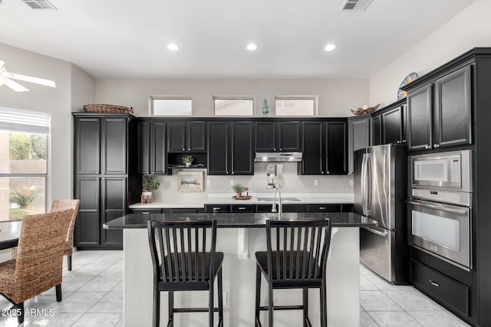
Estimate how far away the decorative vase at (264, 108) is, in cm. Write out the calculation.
Edge pixels: (265, 98), (265, 116)
Real size ≈ 33.5 cm
Size in the image = 116 - 98 = 18 px
Focal length ≈ 260 px
Distance from the camera = focal length × real size / size in the image = 260 × 33.5 / 18 = 483.9 cm
